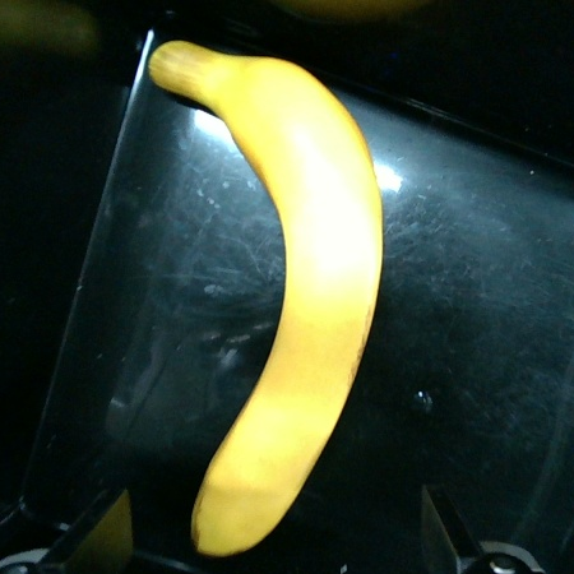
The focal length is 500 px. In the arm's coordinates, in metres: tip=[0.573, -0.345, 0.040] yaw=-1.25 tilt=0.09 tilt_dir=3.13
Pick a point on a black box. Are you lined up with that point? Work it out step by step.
Black box: pixel (512, 356)
Where the gripper would land: (281, 481)
Offset right in the image ≈ 0.093 m
Offset up in the image ≈ 0.033 m
Image right, in the arm's axes = (cos(yaw), sin(yaw)) = (cos(-1.25), sin(-1.25)) = (0.315, -0.949)
Image up, in the arm's axes = (-sin(yaw), cos(yaw)) = (0.949, 0.315)
Move = offset right × image right + offset up × image up = 0.093 × (0.315, -0.949) + 0.033 × (0.949, 0.315) = (0.061, -0.078) m
Goal = tip + move = (0.573, -0.345) + (0.061, -0.078) = (0.634, -0.423) m
Distance to move = √(0.061² + (-0.078)²) = 0.099 m
Lined up (within 0.02 m)? 0.099 ≥ 0.02, so no
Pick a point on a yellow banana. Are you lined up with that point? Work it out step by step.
Yellow banana: pixel (320, 294)
Where the gripper would land: (281, 481)
Offset right in the image ≈ 0.015 m
Offset up in the image ≈ 0.067 m
Image right, in the arm's axes = (cos(yaw), sin(yaw)) = (cos(-1.25), sin(-1.25)) = (0.315, -0.949)
Image up, in the arm's axes = (-sin(yaw), cos(yaw)) = (0.949, 0.315)
Move = offset right × image right + offset up × image up = 0.015 × (0.315, -0.949) + 0.067 × (0.949, 0.315) = (0.068, 0.007) m
Goal = tip + move = (0.573, -0.345) + (0.068, 0.007) = (0.641, -0.338) m
Distance to move = √(0.068² + 0.007²) = 0.068 m
Lined up (within 0.02 m)? 0.068 ≥ 0.02, so no
